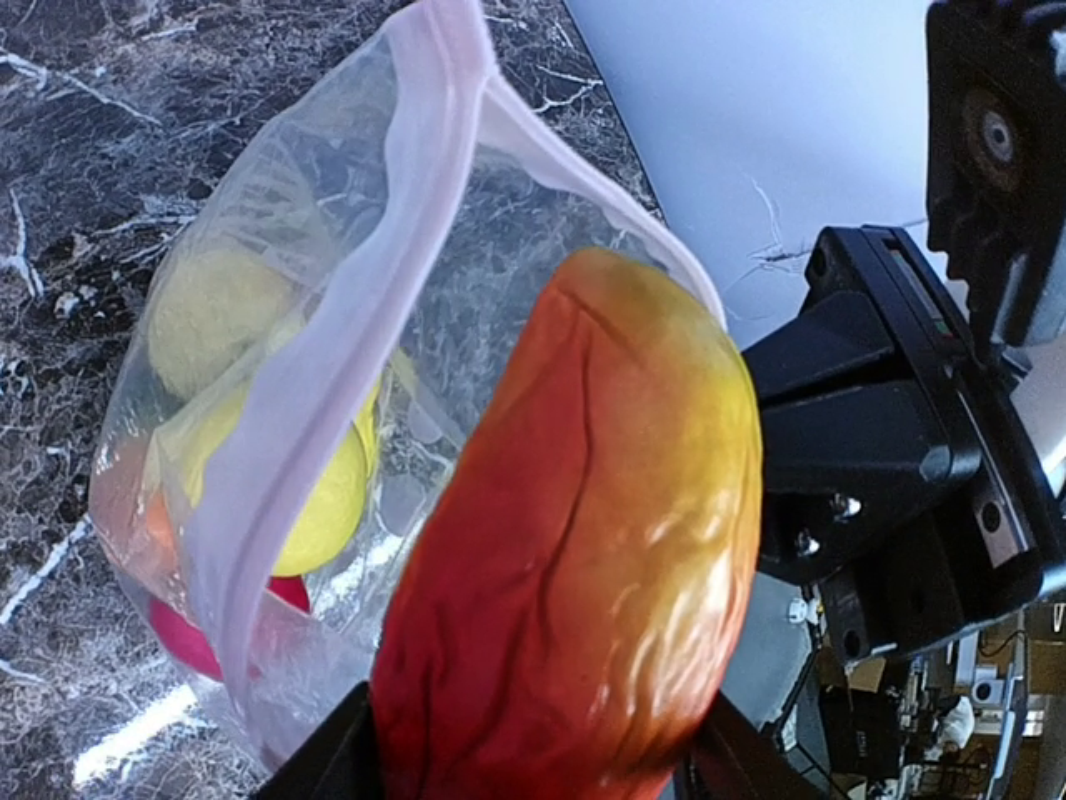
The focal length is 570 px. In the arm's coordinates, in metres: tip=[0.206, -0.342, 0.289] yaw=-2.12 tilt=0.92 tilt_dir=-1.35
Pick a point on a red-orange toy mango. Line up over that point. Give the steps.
Red-orange toy mango: pixel (583, 550)
Spot straight below the gripper: (208, 558)
Error right in the picture ≈ -0.016 m (measured in the arm's xy plane; from this camera angle, the point appears right of the landing spot)
Error up in the picture ≈ 0.031 m
Picture right, in the arm's axes = (cos(yaw), sin(yaw)) = (cos(-2.12), sin(-2.12)) = (-0.522, -0.853)
Picture up, in the arm's axes = (-sin(yaw), cos(yaw)) = (0.853, -0.522)
Move = error right × picture right + error up × picture up = -0.016 × (-0.522, -0.853) + 0.031 × (0.853, -0.522) = (0.035, -0.003) m
New position = tip + move = (0.206, -0.342) + (0.035, -0.003) = (0.241, -0.345) m
Distance to move = √(0.035² + (-0.003)²) = 0.035 m
Lined up to begin with (within 0.02 m)? 0.035 ≥ 0.02, so no
